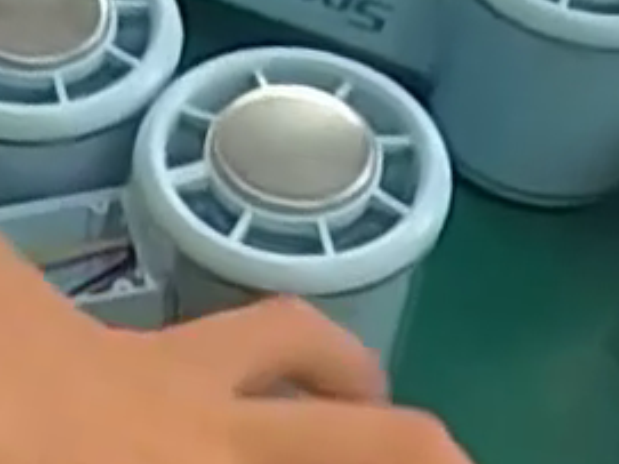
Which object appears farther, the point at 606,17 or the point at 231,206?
the point at 606,17

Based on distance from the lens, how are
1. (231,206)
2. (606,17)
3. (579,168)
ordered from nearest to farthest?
(231,206)
(606,17)
(579,168)

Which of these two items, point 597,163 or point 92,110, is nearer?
point 92,110

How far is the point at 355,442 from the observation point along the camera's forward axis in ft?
0.723

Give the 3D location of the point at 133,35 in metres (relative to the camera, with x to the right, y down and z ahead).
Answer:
(-0.035, -0.039, 0.302)

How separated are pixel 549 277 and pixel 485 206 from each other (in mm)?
22

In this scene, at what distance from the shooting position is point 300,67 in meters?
0.293

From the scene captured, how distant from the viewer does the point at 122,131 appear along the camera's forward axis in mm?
286

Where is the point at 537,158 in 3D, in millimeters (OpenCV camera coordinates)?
(51, -16, 346)

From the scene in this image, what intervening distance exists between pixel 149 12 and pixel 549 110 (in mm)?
91

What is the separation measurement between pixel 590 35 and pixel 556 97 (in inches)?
0.80

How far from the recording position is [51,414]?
0.188 meters

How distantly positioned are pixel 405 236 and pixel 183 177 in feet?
0.135

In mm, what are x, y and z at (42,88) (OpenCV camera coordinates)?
(-51, -27, 286)

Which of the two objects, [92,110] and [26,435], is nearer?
[26,435]

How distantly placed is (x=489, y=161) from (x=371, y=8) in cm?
4.4

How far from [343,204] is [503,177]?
0.089 meters

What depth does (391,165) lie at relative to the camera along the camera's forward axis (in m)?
0.291

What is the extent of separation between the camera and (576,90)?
1.069 ft

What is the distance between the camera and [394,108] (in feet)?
0.947

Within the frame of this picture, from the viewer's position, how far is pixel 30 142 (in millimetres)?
284

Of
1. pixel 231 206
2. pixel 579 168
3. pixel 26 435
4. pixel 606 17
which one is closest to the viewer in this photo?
pixel 26 435

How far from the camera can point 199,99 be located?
0.288 metres
